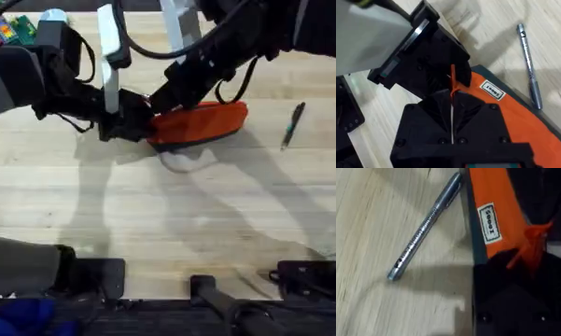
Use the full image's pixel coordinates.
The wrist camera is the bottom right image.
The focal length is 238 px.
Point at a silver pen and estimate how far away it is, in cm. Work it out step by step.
Position in the image: (424, 229)
Edges: (392, 280), (461, 174)
Size in pixels = √((461 - 392)² + (280 - 174)²) = 126 px
Physical size ≈ 14.0 cm
Distance from the camera = focal length × physical size / size in pixels = 238 × 14.0 / 126 = 26.4 cm
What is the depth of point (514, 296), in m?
0.110
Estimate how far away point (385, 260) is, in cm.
26.1
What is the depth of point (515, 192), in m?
0.169
